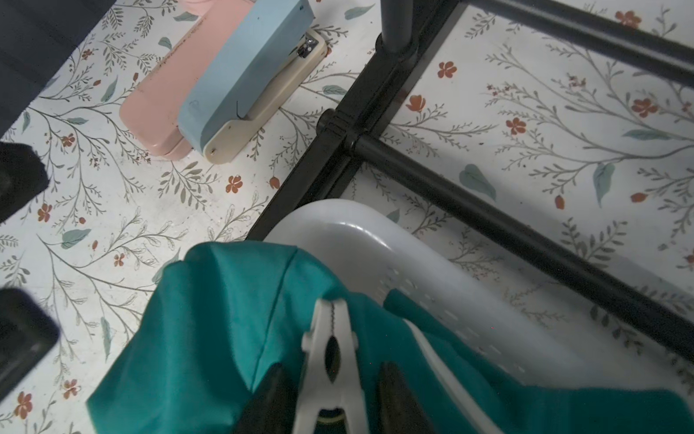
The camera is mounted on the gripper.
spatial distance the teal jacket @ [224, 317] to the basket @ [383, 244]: 7 cm.
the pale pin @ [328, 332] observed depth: 9 cm.
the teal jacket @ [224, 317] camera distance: 10 cm.
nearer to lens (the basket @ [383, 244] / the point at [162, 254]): The basket @ [383, 244].
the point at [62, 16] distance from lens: 35 cm.
